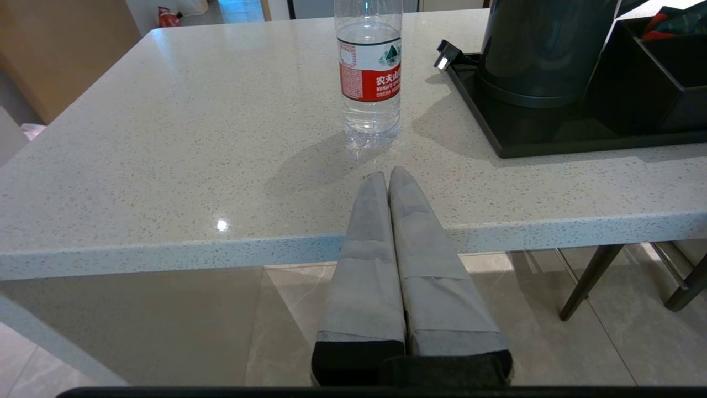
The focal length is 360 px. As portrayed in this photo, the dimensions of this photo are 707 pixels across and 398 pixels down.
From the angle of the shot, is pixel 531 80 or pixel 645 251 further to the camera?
pixel 645 251

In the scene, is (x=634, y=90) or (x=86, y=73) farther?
(x=86, y=73)

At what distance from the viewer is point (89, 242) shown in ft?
1.08

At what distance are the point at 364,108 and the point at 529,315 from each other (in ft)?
3.73

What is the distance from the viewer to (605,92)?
448mm

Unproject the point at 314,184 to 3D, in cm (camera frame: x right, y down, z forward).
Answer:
(-4.3, -2.0, 37.1)

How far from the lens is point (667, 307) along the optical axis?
1.21 meters

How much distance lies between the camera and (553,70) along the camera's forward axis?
42.2 cm

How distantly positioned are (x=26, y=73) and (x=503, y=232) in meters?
2.32

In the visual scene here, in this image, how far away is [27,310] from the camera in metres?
0.39

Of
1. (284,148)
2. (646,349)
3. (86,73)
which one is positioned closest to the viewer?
(284,148)

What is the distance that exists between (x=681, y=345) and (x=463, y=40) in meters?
1.21

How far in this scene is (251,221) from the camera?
0.34m

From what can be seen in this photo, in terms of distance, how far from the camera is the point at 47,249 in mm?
327

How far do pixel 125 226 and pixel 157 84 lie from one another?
30.8 centimetres

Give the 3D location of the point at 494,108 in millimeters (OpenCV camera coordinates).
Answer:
(176, -122, 459)

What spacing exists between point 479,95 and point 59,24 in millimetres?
2464

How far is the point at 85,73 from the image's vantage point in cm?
212.3

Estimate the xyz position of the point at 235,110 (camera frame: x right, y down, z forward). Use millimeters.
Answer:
(-165, -127, 487)

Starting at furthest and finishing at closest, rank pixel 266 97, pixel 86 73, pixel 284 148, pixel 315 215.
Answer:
pixel 86 73 > pixel 266 97 > pixel 284 148 > pixel 315 215

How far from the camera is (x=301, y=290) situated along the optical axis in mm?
1390

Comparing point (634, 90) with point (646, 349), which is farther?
point (646, 349)

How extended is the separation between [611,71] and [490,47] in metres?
0.14
